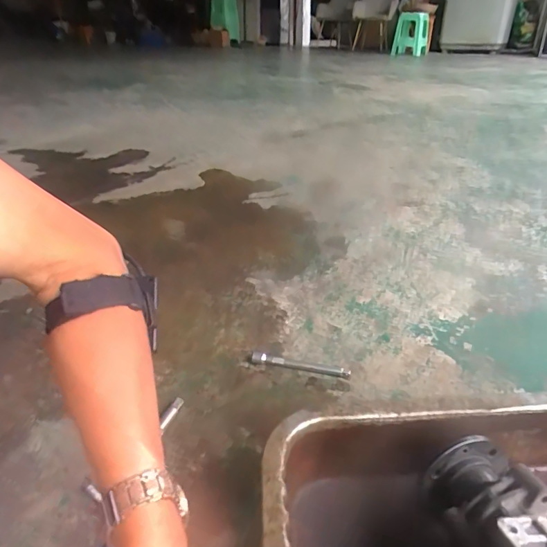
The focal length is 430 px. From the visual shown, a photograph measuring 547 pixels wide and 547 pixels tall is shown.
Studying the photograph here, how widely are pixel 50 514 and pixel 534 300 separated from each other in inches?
32.10

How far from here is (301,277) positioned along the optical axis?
891 mm

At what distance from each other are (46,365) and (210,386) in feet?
0.892

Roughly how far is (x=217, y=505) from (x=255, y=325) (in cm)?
32.1

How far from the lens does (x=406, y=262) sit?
0.924 meters

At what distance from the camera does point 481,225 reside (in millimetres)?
1059

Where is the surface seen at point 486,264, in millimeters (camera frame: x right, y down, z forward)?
(447, -20, 907)

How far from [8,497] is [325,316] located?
0.515 meters

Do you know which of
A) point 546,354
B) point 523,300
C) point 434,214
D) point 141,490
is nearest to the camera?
point 141,490

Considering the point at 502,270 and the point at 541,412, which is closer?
the point at 541,412

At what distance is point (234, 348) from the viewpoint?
27.66 inches

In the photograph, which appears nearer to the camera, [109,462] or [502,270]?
[109,462]

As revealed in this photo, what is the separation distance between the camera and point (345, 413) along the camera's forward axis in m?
0.455

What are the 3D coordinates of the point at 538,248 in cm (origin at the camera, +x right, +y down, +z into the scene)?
(57.9, -5.4, 94.4)

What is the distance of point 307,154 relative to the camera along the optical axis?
5.169 feet

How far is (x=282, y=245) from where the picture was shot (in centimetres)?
105.9

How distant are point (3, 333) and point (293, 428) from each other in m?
0.585

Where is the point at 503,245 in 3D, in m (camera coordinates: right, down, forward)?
(0.518, -0.063, 0.973)

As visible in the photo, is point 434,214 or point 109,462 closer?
point 109,462

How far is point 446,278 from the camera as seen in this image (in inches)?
34.35

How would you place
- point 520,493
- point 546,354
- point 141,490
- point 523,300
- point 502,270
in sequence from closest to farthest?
point 141,490 → point 520,493 → point 546,354 → point 523,300 → point 502,270

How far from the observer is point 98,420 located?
27.7 centimetres

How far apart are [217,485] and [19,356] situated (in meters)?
0.410
